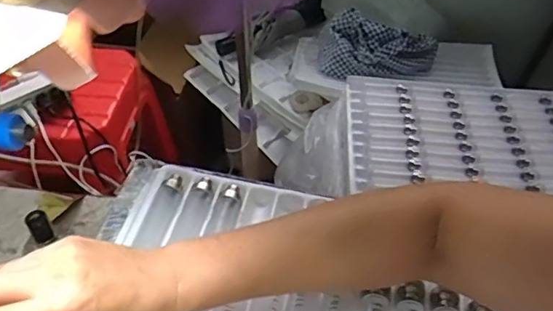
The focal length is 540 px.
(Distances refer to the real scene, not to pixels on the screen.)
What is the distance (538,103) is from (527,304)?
707mm

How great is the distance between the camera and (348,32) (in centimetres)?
114.4

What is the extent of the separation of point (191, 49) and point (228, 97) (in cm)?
18.7

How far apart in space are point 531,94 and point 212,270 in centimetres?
78.9

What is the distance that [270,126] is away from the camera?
116.3 centimetres

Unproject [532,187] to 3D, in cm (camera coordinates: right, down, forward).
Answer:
(38.1, 4.7, 80.5)

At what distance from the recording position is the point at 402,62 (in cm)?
115.5

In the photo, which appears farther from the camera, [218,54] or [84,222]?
[218,54]

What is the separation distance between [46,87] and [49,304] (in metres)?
0.75

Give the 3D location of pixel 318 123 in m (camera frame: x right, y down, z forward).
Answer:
(0.074, -0.056, 0.953)

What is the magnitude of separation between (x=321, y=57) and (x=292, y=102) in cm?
13.3

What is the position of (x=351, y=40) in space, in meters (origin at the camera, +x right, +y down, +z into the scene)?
(0.158, -0.244, 1.145)

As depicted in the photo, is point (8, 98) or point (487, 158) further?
point (8, 98)

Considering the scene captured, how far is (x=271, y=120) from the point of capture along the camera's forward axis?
3.805 ft

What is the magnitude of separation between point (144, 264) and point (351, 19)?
0.92 metres

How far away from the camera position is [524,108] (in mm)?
920

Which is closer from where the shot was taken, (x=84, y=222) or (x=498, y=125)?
(x=84, y=222)

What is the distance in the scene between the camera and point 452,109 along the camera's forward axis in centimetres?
92.0

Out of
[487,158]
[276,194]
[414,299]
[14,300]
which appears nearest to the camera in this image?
[14,300]

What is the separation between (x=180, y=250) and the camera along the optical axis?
34.4 centimetres

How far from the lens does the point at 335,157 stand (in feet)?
2.94

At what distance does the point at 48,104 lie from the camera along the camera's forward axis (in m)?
0.94

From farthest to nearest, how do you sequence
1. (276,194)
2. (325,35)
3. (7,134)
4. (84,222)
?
(325,35) > (84,222) > (276,194) > (7,134)
